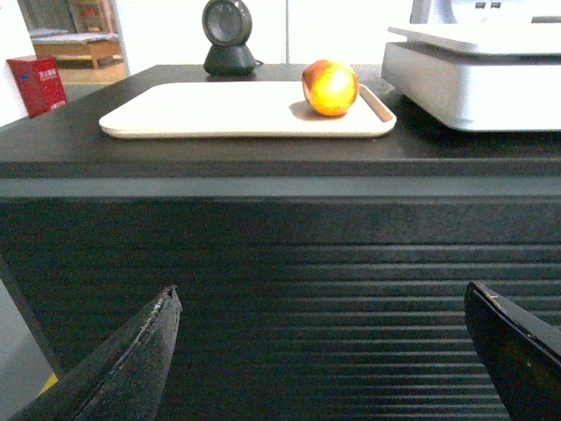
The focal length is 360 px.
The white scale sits 29.6 cm from the camera.
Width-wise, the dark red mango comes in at 6.0 cm.
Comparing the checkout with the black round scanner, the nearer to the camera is the checkout.
